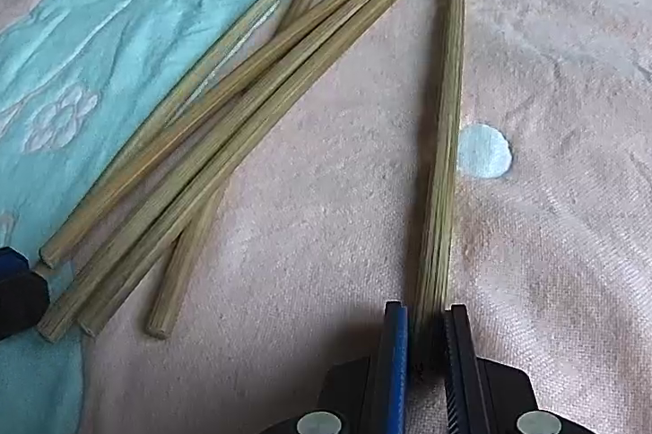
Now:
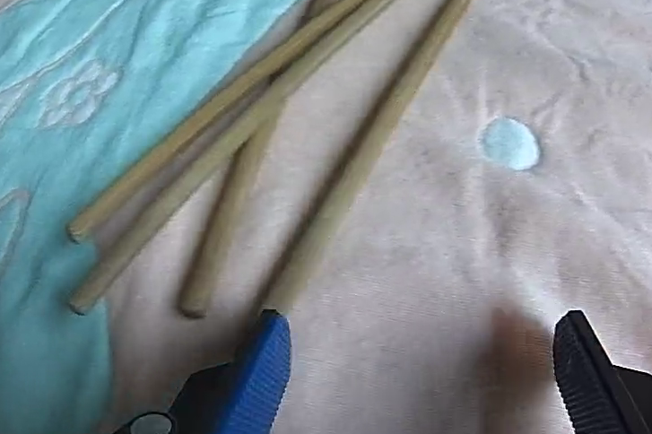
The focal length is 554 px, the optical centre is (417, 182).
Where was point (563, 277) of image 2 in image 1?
[532, 291]
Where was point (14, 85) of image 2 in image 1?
[2, 111]
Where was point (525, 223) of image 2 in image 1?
[491, 235]
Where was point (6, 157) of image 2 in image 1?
out of view
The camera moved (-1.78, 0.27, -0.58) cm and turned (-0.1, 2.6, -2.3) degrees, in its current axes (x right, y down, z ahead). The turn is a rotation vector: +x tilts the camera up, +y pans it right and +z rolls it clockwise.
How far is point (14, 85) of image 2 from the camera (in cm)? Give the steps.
In image 1: (2, 111)
Lens distortion: too large to triangulate
Depth by eye ≈ 20.2 cm
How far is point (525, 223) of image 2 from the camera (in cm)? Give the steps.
In image 1: (491, 235)
Lens distortion: small
Without the rotation = (491, 235) rotated by (0.1, -2.6, 2.3) degrees = (463, 236)
Shift in x = 463 - 525 = -62 px
Pixels from centre = 463 - 417 = 46 px
Depth = (focal length × move right - pixels from centre × move ahead) / shift = (554 × (-1.78) - 46 × (-0.58)) / (-62) = (-986.12 - (-26.68)) / (-62) = -959.44 / (-62) = 15.5 cm
